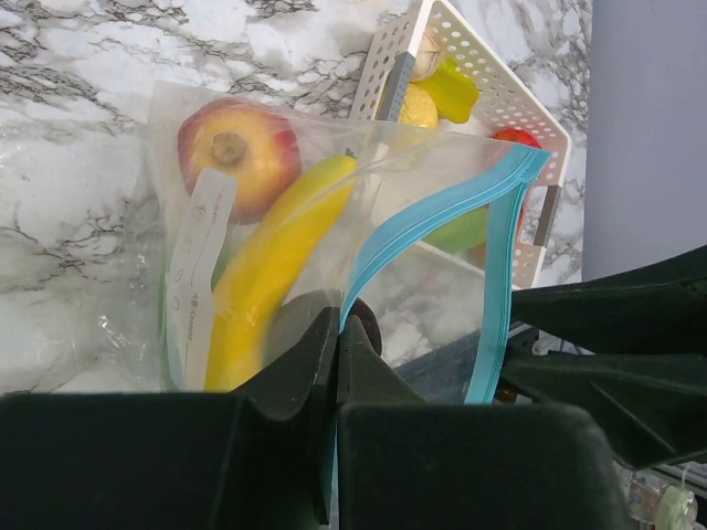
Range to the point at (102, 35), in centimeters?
29
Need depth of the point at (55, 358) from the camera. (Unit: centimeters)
30
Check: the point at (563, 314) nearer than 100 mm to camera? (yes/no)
no
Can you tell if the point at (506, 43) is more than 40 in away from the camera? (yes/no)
no
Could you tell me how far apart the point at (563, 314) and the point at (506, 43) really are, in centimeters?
48
